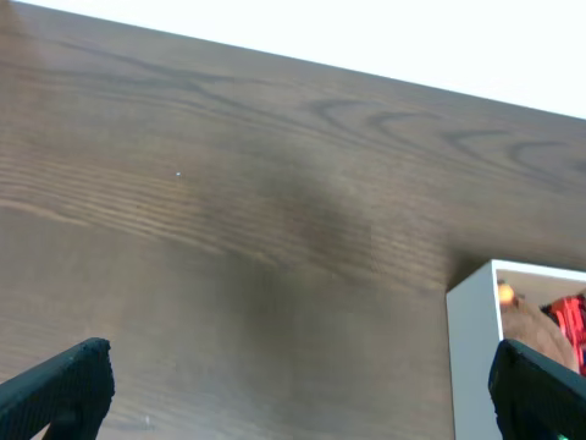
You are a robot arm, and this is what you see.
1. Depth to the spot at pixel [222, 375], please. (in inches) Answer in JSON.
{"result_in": 15.4}
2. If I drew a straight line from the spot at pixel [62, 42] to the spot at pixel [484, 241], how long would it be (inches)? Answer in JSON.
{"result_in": 26.0}
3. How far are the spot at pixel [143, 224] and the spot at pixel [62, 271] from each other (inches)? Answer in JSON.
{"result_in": 3.8}
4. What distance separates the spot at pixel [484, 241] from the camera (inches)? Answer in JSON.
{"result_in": 19.5}
